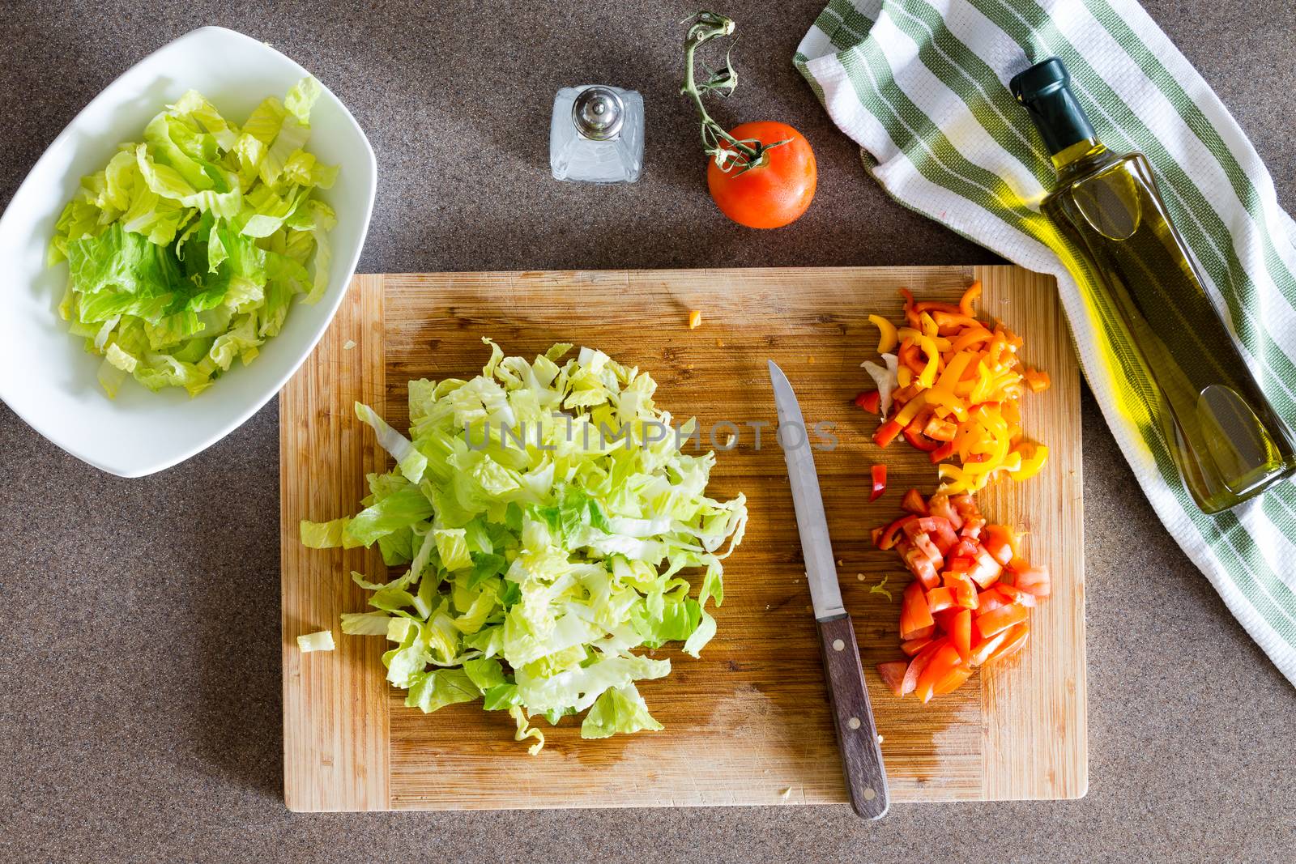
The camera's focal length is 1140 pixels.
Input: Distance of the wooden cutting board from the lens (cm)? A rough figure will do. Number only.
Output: 62
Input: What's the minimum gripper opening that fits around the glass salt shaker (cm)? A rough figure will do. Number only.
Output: 5
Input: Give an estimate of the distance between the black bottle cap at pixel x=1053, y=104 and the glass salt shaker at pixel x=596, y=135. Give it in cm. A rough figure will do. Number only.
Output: 23
